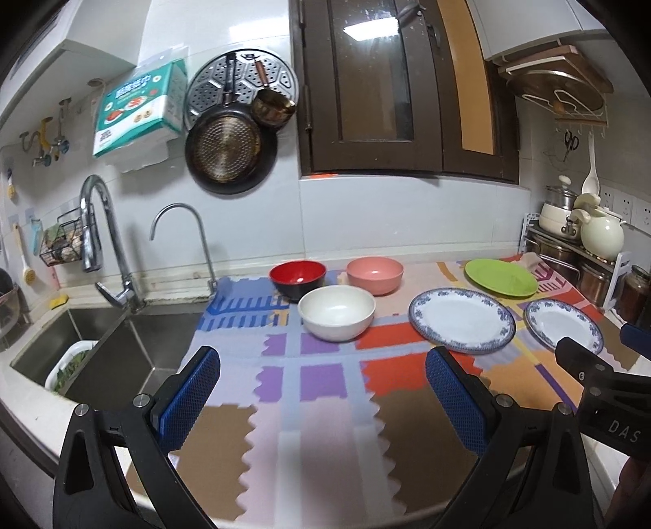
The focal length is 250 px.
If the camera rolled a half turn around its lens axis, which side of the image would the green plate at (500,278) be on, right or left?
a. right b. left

b. left

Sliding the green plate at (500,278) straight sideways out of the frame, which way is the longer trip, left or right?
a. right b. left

b. left

